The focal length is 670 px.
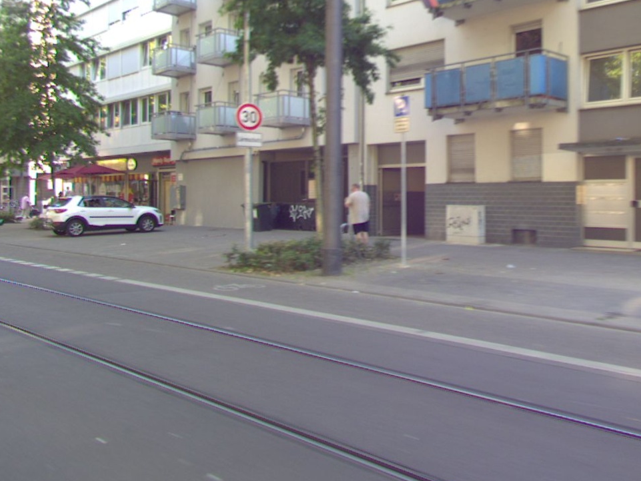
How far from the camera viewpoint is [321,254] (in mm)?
14123

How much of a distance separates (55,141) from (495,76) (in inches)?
813

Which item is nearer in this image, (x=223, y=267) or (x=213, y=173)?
(x=223, y=267)

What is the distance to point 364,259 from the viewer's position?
1522 cm

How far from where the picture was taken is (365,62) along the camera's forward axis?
15667mm

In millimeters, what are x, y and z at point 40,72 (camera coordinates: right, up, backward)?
(-11750, 7034, -30027)

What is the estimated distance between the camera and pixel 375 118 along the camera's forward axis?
21139 mm

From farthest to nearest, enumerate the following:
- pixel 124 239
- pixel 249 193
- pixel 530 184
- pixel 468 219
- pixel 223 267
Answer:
pixel 249 193
pixel 124 239
pixel 468 219
pixel 530 184
pixel 223 267

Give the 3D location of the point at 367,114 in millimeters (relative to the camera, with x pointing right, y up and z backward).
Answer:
(1541, 3967, -21322)

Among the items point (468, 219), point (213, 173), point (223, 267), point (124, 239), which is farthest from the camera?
point (213, 173)

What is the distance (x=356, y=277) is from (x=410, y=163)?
860 centimetres

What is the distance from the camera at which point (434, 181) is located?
19251mm

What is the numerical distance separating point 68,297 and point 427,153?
37.4 feet

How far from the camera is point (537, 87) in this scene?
14.8 metres

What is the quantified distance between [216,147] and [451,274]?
58.1 ft

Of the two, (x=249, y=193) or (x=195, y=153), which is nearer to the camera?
(x=249, y=193)

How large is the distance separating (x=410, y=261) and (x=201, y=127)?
47.3 ft

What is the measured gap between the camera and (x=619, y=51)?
1487 cm

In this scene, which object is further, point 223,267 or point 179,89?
point 179,89

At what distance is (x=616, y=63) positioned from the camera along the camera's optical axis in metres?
16.2

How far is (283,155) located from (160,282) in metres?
15.2

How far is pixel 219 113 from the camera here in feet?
85.3

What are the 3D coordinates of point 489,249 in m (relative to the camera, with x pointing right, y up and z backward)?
(4.38, -0.23, -16.87)
